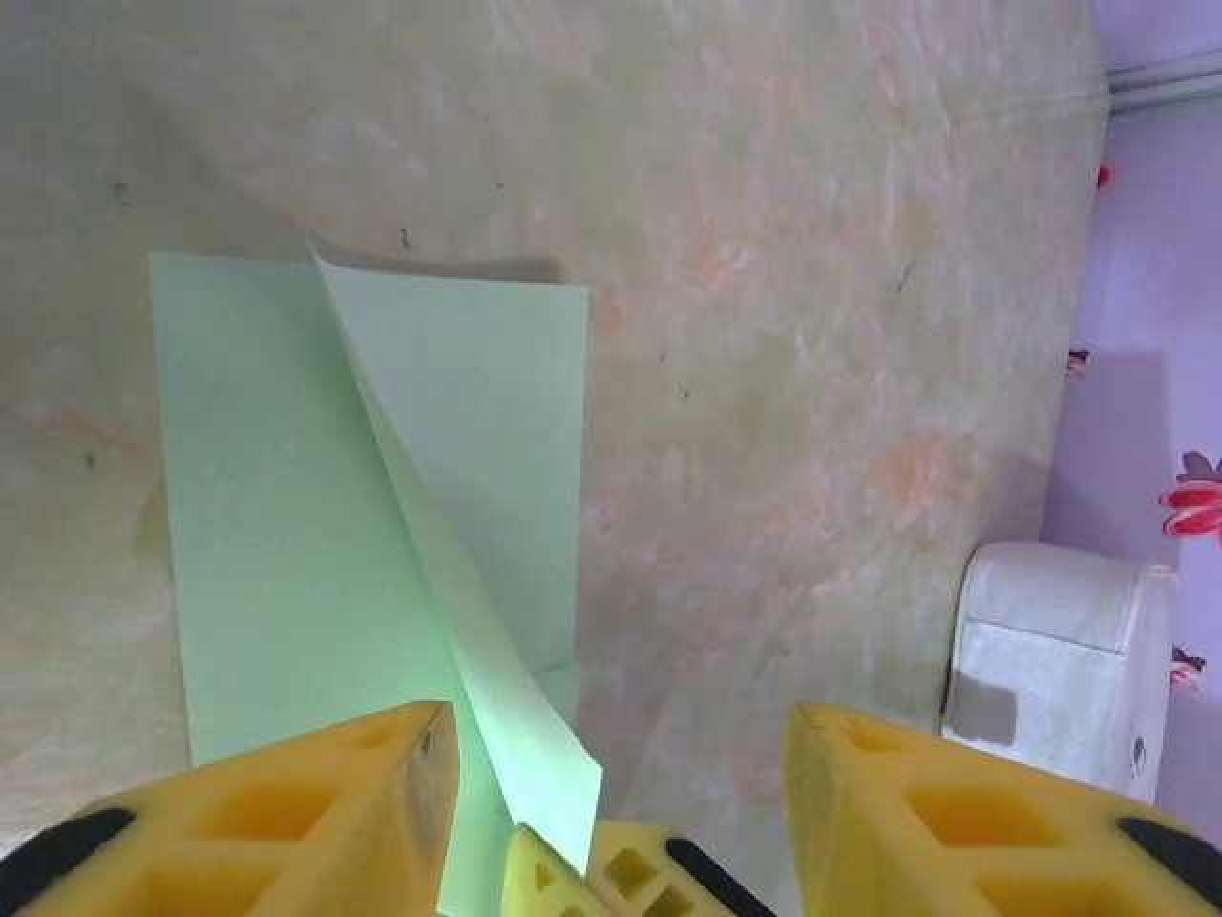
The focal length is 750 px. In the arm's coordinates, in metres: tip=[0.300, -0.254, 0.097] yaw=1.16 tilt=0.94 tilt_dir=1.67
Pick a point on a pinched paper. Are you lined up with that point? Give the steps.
Pinched paper: at (289, 537)
Where the gripper would land, going straight down: (300, 577)
Error right in the image ≈ -0.002 m
Error up in the image ≈ 0.008 m
Image right, in the arm's axes = (cos(yaw), sin(yaw)) = (cos(1.16), sin(1.16)) = (0.399, 0.917)
Image up, in the arm's axes = (-sin(yaw), cos(yaw)) = (-0.917, 0.399)
Move = error right × image right + error up × image up = -0.002 × (0.399, 0.917) + 0.008 × (-0.917, 0.399) = (-0.008, 0.001) m
Target = tip + move = (0.300, -0.254) + (-0.008, 0.001) = (0.292, -0.253) m
Length of the move = √((-0.008)² + 0.001²) = 0.008 m
Lined up (within 0.02 m)? 0.008 < 0.02, so yes
